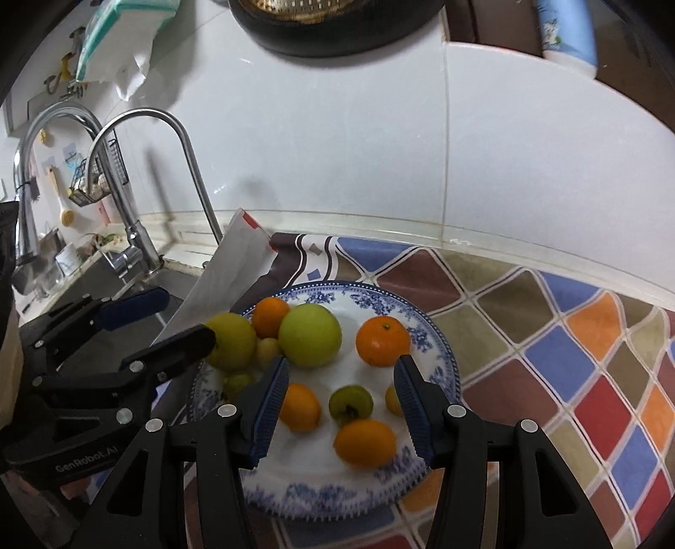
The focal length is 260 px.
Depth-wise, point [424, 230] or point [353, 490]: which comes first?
point [353, 490]
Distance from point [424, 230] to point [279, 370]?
215 mm
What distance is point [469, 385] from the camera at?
177 mm
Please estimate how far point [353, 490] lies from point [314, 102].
324 mm
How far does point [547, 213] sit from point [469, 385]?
179 mm
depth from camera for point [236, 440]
65 mm
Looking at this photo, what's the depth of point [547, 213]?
184 mm
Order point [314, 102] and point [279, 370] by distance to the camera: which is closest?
point [279, 370]
